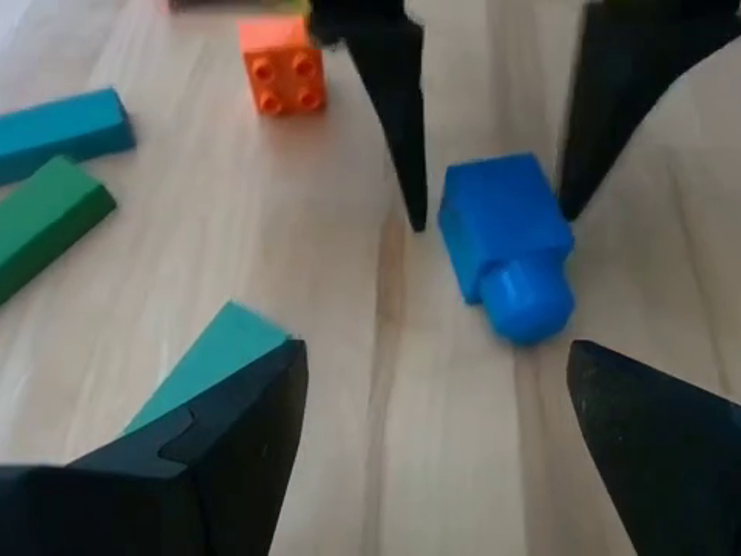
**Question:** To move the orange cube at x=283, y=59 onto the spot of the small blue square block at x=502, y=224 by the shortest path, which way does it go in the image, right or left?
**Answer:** right

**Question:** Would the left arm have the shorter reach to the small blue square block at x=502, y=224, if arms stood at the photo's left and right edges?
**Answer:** no

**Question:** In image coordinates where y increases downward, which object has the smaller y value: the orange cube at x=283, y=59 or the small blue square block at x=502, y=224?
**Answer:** the orange cube

